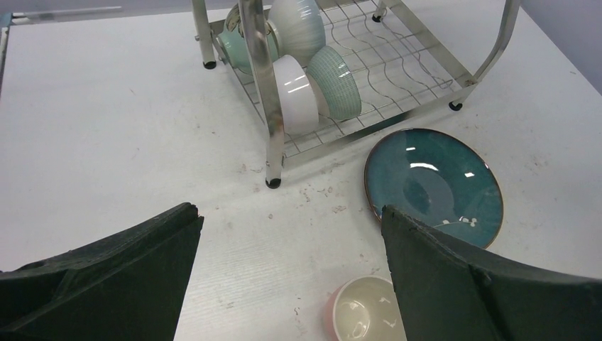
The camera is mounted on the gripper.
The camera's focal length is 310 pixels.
I'd like the distance from the camera to the teal plate near [434, 187].
Options: 48 centimeters | 102 centimeters
48 centimeters
Along the direction of approach, how far does the pink mug near [363, 309] lie ahead of the tips?
Options: 6 centimeters | 10 centimeters | 3 centimeters
3 centimeters
Please report the left/right offset of the teal plate near [434, 187] from the gripper.
Options: 21 centimeters right | 21 centimeters left
21 centimeters right
Whether the pink mug near [363, 309] is to the gripper's right.
Options: No | Yes
Yes
